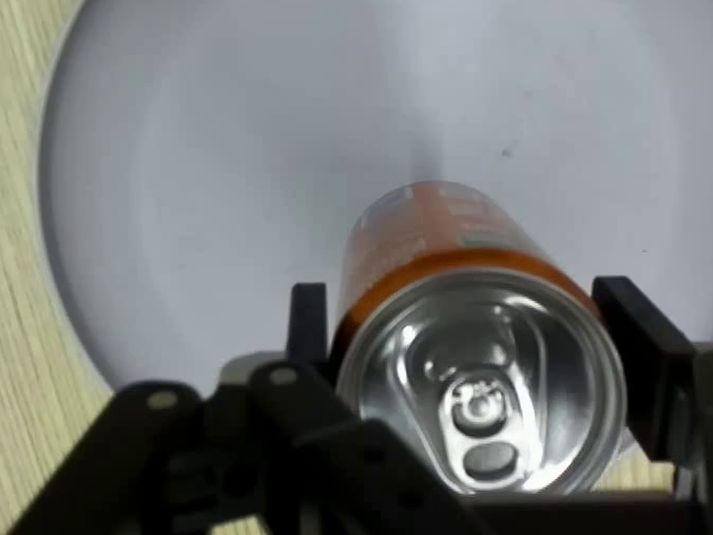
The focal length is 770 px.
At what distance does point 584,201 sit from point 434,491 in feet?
0.73

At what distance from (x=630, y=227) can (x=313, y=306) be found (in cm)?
17.6

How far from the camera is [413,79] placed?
0.27 metres

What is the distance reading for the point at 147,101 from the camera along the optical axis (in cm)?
27.2

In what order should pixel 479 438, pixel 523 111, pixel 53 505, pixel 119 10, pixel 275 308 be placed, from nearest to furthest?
pixel 53 505 < pixel 479 438 < pixel 119 10 < pixel 523 111 < pixel 275 308

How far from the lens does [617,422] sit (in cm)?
14.6

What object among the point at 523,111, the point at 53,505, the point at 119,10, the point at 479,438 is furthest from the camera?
the point at 523,111

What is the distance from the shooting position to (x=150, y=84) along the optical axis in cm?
27.0

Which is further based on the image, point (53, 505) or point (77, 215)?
point (77, 215)

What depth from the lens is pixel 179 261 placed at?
0.29 meters

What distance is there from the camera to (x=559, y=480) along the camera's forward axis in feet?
0.49

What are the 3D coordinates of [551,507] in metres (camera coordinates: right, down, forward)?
(0.024, 0.029, 0.096)

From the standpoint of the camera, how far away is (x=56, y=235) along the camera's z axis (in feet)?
0.93

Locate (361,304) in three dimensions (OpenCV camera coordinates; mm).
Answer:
(1, 7, 151)

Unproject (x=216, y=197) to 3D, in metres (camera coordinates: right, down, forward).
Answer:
(-0.053, -0.026, 0.286)

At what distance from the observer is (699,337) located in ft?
0.98

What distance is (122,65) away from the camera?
0.871 ft

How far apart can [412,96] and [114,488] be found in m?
0.21

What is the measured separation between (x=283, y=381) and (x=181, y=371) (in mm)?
198

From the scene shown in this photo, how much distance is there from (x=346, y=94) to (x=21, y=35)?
11.9cm

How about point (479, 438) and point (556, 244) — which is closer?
point (479, 438)

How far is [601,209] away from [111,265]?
186 millimetres

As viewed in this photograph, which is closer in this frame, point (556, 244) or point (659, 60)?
point (659, 60)
